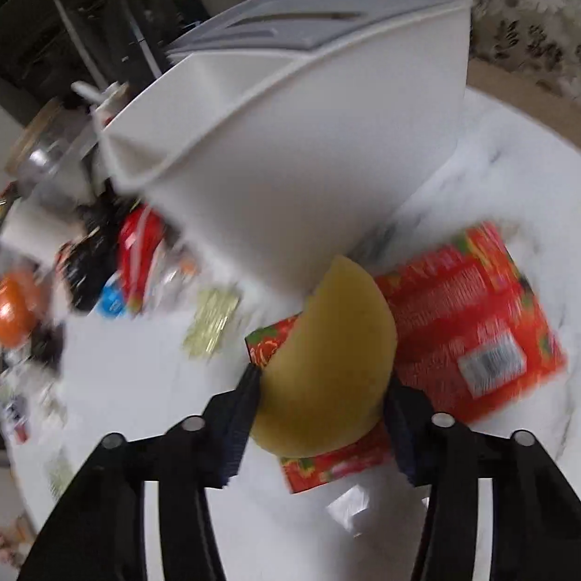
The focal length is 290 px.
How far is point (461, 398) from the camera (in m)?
0.110
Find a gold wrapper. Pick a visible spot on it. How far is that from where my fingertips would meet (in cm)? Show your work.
Where the fingertips would meet: pixel (321, 377), depth ≈ 12.9 cm
Gold wrapper: pixel (211, 325), depth ≈ 16.0 cm
Ahead = object depth - fingertip depth = 16.0 - 12.9 = 3.1 cm
Right of the fingertips ≈ -6.4 cm
Down from the fingertips ≈ -2.1 cm
Total distance = √(ahead² + right² + down²) = √(3.1² + (-6.4)² + (-2.1)²) = 7.4 cm
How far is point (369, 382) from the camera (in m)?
0.096
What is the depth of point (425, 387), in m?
0.116
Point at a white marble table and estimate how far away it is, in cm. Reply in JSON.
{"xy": [129, 385], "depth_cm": 16.4}
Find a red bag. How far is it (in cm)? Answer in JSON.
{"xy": [139, 250], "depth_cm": 15.4}
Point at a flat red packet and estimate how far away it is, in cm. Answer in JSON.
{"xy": [470, 320], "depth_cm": 11.9}
